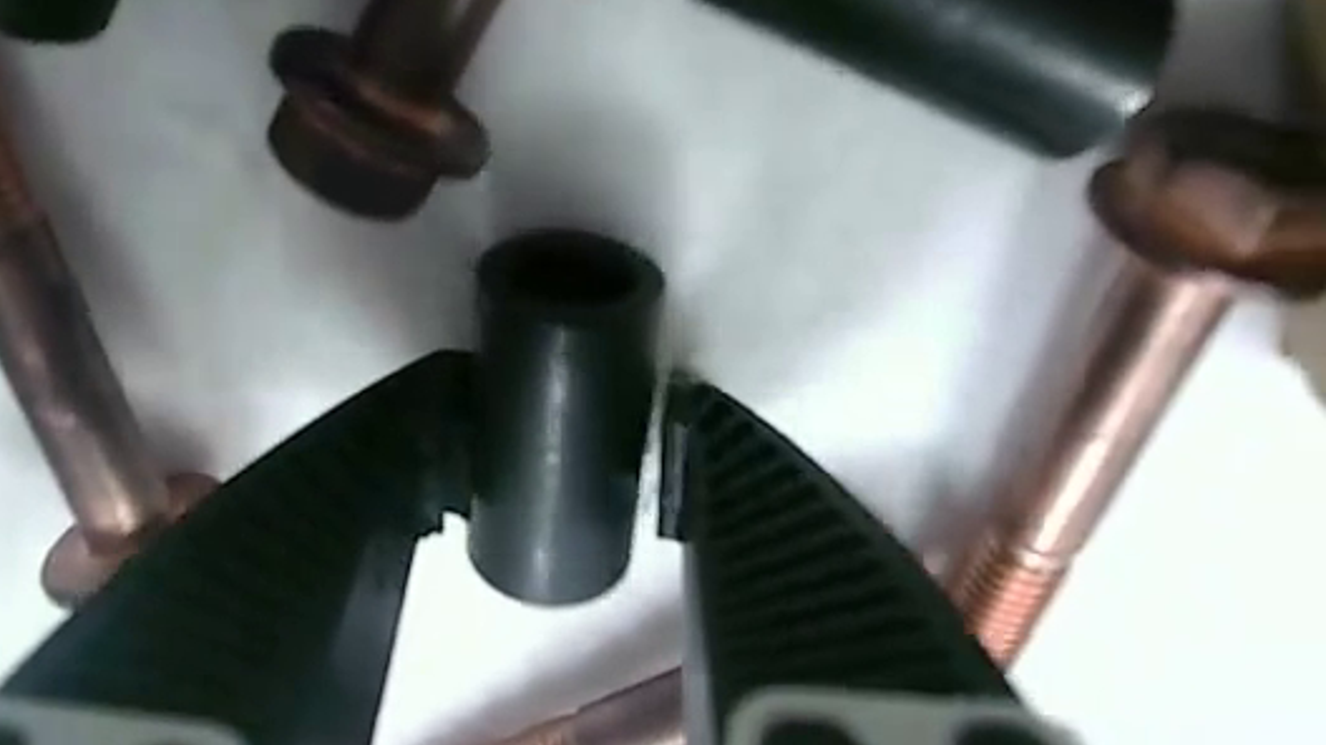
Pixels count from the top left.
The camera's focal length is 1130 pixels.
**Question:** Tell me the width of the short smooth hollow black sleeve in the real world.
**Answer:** Around 18 millimeters.

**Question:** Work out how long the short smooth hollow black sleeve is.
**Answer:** Around 42 millimeters.

